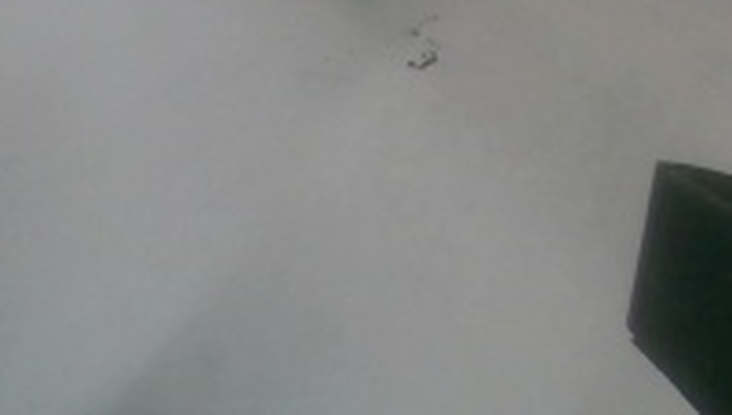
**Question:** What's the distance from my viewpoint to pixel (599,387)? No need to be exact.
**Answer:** 189 mm

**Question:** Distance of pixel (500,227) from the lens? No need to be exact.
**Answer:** 212 mm

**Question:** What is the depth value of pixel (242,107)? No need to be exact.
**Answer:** 211 mm

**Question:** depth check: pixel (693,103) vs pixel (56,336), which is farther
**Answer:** pixel (693,103)

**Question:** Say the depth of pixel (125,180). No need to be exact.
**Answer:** 184 mm

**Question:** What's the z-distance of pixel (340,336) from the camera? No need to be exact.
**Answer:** 175 mm

